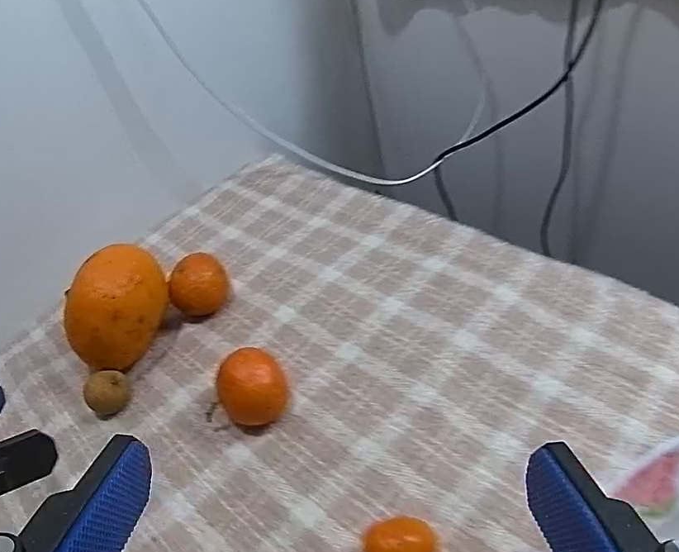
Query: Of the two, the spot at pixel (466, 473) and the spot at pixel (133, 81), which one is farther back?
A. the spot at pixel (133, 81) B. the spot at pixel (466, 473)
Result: A.
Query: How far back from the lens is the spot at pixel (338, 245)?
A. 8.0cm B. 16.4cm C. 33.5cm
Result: C.
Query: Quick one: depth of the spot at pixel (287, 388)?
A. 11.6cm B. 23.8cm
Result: B.
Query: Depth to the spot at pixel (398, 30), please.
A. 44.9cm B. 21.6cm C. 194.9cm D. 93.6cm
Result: A.
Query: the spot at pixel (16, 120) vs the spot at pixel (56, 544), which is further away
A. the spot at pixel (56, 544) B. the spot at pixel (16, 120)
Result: B.
